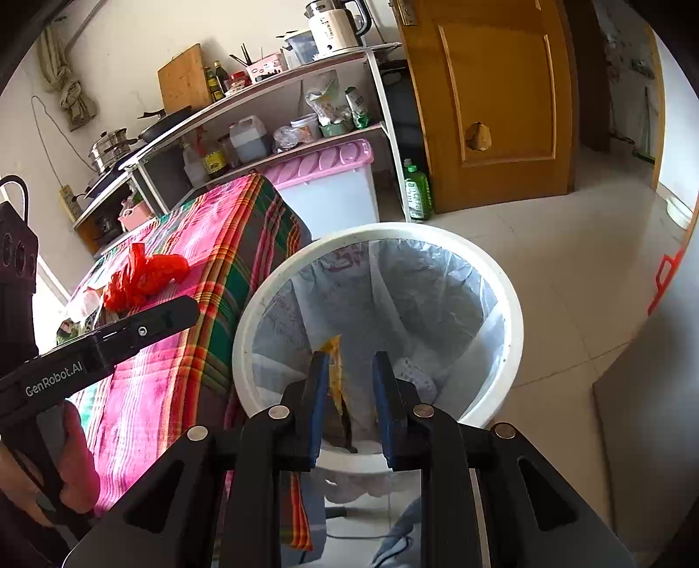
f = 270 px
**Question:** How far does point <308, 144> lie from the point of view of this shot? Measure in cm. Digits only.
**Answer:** 104.3

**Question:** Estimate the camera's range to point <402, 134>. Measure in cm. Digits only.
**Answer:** 93.6

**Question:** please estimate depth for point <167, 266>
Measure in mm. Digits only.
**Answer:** 239

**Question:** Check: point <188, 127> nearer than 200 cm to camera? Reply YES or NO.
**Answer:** YES

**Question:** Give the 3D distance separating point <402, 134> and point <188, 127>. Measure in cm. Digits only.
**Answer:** 88.1

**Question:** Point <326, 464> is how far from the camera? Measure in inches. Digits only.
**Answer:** 5.4

